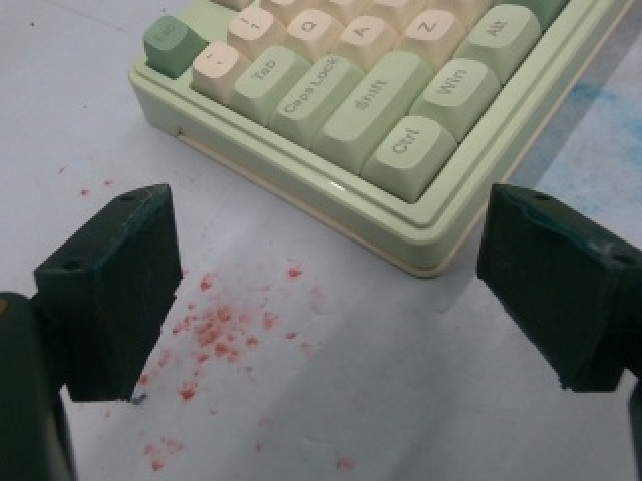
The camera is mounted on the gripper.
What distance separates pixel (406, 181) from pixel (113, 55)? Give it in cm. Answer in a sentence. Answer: The actual distance between pixel (406, 181) and pixel (113, 55) is close to 19.7 centimeters.
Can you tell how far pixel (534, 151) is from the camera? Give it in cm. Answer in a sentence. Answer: Pixel (534, 151) lies at roughly 14.0 centimeters from the camera.
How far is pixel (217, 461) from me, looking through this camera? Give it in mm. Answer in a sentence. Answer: Pixel (217, 461) appears at a camera distance of 122 millimeters.
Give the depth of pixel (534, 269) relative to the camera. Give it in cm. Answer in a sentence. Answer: In camera coordinates, pixel (534, 269) has a depth of 8.9 centimeters.
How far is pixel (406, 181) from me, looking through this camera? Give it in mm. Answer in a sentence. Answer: Seen from the camera, pixel (406, 181) lies at a depth of 117 millimeters.
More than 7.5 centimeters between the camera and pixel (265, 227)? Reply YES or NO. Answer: YES.
